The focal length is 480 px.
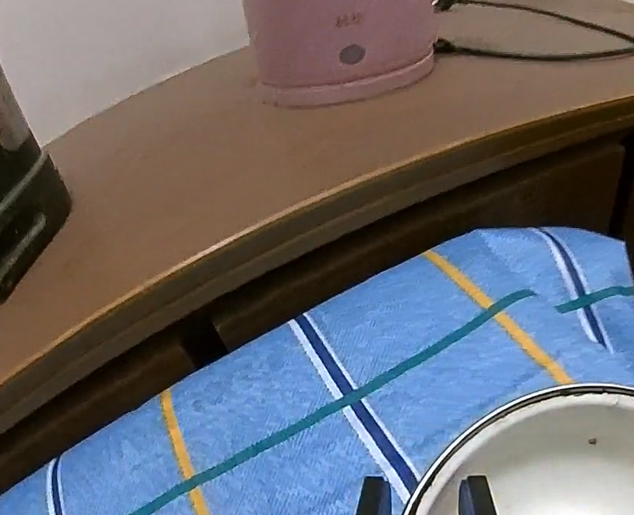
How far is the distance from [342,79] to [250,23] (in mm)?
90

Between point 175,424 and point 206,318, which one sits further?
point 206,318

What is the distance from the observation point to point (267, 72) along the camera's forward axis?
0.351 m

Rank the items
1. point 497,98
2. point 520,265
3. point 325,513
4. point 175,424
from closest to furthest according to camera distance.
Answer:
point 325,513 → point 175,424 → point 520,265 → point 497,98

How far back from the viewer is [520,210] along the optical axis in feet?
1.011

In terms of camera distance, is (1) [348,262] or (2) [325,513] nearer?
(2) [325,513]

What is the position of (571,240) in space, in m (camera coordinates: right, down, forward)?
(0.152, -0.016, 0.263)

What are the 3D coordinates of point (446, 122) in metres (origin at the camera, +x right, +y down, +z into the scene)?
(0.075, -0.085, 0.279)

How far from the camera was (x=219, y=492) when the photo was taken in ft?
0.597

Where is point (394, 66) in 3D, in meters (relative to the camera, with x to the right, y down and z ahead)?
(0.049, -0.140, 0.325)

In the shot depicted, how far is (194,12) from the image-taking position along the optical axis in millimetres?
519

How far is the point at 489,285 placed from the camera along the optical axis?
22.8cm

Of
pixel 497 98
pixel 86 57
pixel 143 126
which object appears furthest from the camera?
pixel 86 57

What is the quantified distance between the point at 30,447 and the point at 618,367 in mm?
320

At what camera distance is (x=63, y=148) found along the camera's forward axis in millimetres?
464

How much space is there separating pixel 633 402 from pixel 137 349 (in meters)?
0.232

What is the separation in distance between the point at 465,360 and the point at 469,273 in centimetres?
5.5

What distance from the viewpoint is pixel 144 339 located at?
23.8cm

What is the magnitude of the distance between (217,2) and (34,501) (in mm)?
537

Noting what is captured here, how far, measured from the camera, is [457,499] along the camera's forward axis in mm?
108

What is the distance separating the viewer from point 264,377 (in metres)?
0.223

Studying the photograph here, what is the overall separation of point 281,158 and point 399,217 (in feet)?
0.264

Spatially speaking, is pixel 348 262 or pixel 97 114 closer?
pixel 348 262
